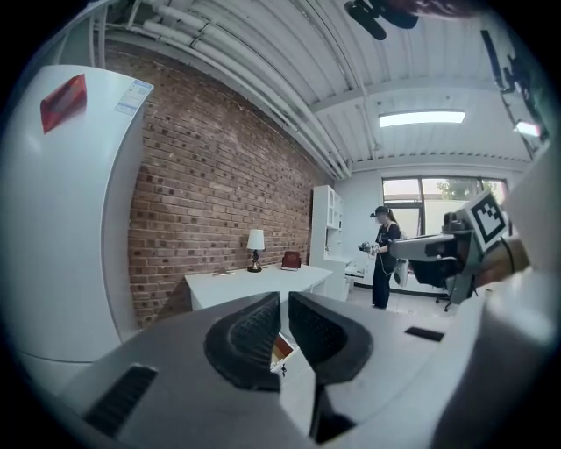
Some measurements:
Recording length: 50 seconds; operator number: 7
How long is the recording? 50 seconds
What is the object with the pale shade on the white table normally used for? Giving light
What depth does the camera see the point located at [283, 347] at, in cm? around 56 cm
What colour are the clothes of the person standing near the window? The person's clothes are black.
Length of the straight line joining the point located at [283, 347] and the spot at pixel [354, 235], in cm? around 268 cm
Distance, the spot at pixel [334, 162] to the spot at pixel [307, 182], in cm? around 79 cm
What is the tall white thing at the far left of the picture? A refrigerator
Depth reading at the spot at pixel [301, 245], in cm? around 197 cm
